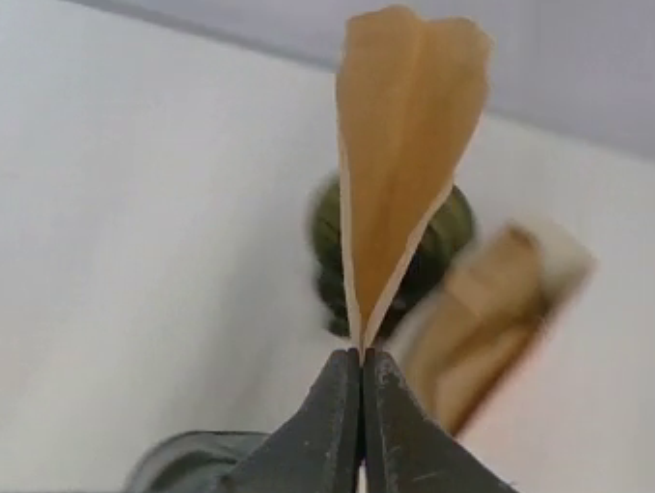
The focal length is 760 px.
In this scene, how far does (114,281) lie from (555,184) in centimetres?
34.8

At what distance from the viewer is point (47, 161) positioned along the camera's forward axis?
59.2 cm

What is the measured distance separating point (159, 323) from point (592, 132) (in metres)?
0.377

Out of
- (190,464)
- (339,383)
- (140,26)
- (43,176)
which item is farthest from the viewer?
(140,26)

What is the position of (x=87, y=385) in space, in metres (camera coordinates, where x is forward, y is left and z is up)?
(0.503, 0.161, -0.093)

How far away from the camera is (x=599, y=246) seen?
56.5cm

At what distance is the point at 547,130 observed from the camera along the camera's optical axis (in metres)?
0.622

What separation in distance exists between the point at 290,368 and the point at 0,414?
0.626 feet

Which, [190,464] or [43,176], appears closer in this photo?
[190,464]

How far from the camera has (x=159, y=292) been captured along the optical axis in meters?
0.537

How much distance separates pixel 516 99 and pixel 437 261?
20.6 cm

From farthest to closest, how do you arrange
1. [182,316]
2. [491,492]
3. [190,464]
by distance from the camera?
[182,316] > [190,464] > [491,492]

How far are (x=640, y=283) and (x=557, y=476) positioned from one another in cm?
16.7

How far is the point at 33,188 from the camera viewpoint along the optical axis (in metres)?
0.579

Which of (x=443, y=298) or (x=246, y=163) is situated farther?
(x=246, y=163)

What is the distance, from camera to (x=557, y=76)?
22.72 inches

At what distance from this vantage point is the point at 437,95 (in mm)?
164

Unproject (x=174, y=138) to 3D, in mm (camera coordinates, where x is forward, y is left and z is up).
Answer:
(606, 123, 87)

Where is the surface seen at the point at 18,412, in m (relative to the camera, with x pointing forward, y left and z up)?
(0.492, 0.203, -0.108)

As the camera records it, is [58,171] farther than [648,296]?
Yes

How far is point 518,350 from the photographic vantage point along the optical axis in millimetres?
422

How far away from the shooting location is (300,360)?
51.5 centimetres

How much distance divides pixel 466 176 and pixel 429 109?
442 millimetres
